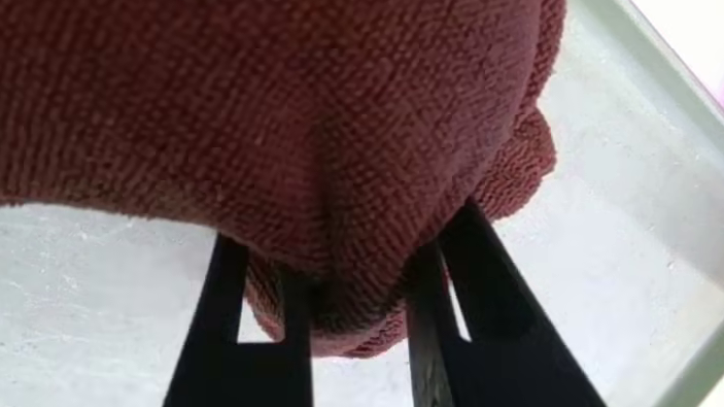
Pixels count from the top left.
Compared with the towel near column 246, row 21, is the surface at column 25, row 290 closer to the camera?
No
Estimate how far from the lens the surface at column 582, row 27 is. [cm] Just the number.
18.4
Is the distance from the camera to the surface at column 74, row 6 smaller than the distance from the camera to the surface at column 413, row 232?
Yes
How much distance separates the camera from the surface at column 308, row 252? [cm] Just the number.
11.4
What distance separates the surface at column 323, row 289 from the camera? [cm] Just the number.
12.1
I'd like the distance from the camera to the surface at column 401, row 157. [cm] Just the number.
10.6
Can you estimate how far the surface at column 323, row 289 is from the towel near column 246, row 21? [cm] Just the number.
5.2
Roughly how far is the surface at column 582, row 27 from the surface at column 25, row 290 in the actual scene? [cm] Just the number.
15.4
